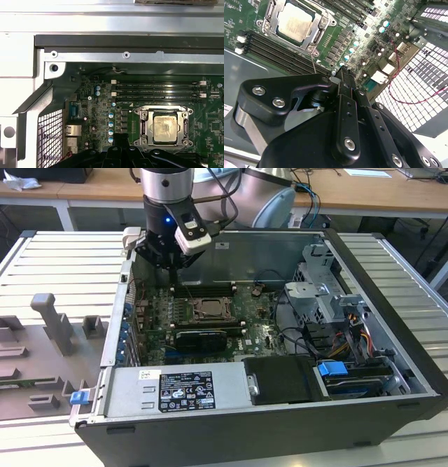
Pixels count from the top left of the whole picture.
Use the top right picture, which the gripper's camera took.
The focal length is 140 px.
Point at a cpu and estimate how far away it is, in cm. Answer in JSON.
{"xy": [295, 21], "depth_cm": 19.4}
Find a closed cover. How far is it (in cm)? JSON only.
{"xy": [315, 35], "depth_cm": 20.6}
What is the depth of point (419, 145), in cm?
8.7
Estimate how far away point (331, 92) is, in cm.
11.1
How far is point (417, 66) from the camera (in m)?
0.177
